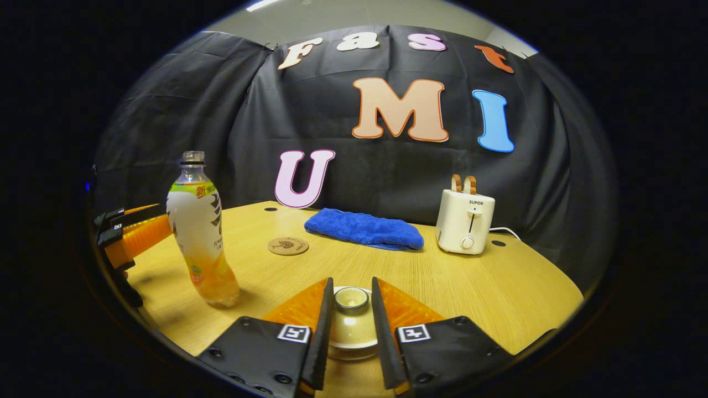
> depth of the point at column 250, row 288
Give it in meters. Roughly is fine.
0.21m.
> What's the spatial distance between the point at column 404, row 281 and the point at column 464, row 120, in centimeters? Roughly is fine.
69cm.
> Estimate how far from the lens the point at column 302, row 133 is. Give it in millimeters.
837mm.
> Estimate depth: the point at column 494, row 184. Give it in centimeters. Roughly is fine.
52cm.
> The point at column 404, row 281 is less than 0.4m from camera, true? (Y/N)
Y.
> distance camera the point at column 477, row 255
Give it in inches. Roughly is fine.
15in.
